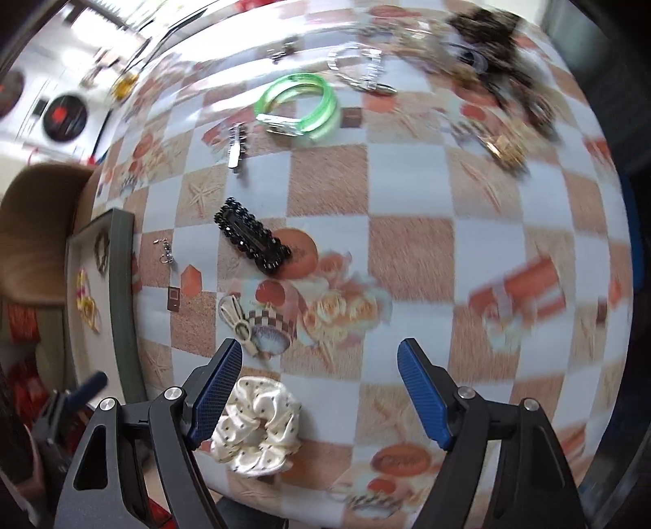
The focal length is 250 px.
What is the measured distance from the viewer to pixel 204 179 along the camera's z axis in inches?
8.90

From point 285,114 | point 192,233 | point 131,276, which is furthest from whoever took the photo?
point 131,276

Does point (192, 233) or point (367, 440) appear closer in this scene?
point (367, 440)

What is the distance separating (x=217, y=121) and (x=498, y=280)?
12.56 inches

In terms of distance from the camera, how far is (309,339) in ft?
0.63

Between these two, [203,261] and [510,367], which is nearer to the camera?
[510,367]

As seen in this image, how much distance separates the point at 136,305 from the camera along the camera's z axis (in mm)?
249

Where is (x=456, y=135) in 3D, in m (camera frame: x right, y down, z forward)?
(0.118, -0.122, 0.166)

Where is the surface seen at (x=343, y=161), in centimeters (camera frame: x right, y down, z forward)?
(2.0, -9.6, 19.0)

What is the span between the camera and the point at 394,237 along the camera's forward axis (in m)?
0.18

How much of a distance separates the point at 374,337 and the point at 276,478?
0.18 meters

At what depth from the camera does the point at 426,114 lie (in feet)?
0.57

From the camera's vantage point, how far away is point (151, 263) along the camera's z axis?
0.24 meters

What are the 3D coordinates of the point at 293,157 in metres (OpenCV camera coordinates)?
(-0.022, -0.106, 0.202)

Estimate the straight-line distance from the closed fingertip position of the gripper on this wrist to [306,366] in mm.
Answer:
72

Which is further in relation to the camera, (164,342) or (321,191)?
(164,342)

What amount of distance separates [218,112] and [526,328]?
14.86 inches

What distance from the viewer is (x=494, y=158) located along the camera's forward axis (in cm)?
15.7

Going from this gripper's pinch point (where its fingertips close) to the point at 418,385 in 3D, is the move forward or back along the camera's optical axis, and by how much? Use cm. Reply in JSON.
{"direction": "back", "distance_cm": 4.3}

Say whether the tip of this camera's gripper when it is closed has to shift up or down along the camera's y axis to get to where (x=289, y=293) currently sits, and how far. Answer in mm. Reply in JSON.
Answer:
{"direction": "up", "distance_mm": 24}

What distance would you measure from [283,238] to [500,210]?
0.593 ft

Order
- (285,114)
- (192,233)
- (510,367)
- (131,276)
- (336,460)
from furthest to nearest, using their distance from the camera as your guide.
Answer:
(131,276)
(192,233)
(285,114)
(336,460)
(510,367)

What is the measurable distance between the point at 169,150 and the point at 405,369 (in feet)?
1.11

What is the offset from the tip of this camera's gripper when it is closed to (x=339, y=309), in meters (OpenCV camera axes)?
(0.014, -0.013, 0.058)

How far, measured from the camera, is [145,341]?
243 millimetres

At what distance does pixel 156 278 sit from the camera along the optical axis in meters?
0.24

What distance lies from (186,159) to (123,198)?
14.0 centimetres
